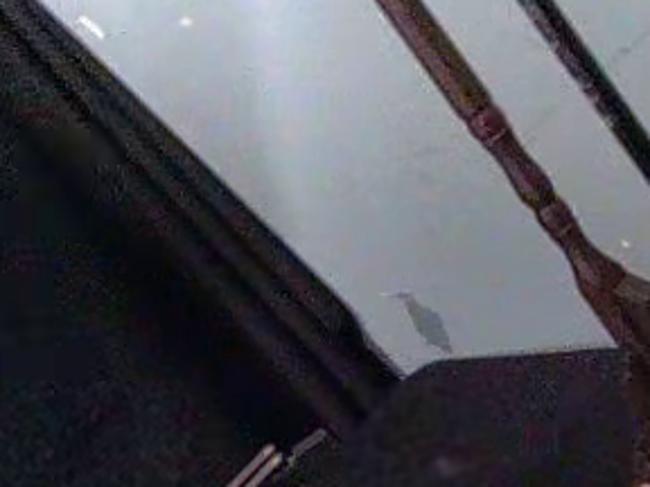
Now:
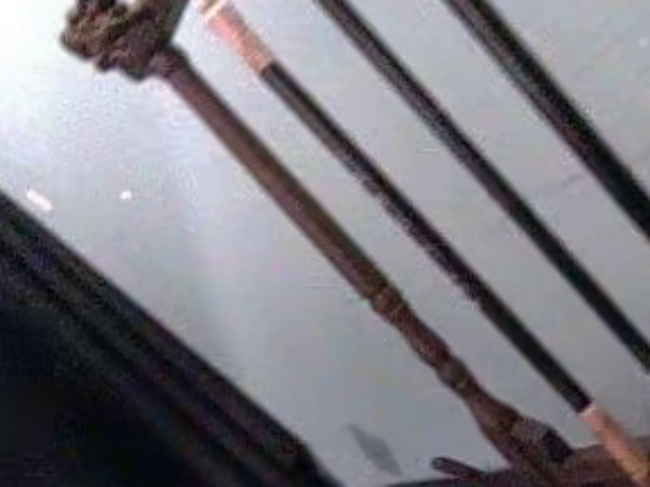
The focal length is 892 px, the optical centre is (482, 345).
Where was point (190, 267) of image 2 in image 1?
[248, 108]
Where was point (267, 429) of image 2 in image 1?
[315, 291]
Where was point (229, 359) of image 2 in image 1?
[280, 214]
